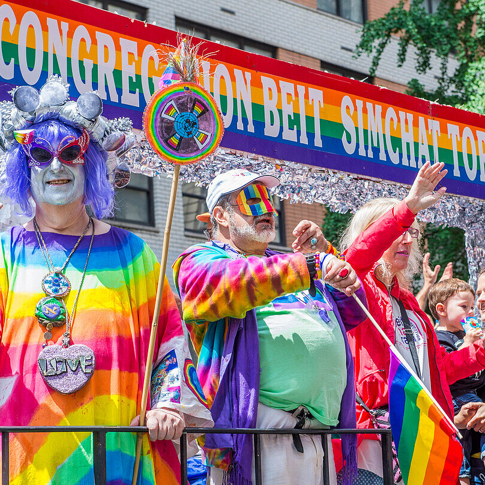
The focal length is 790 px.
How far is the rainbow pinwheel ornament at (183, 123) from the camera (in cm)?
268.6
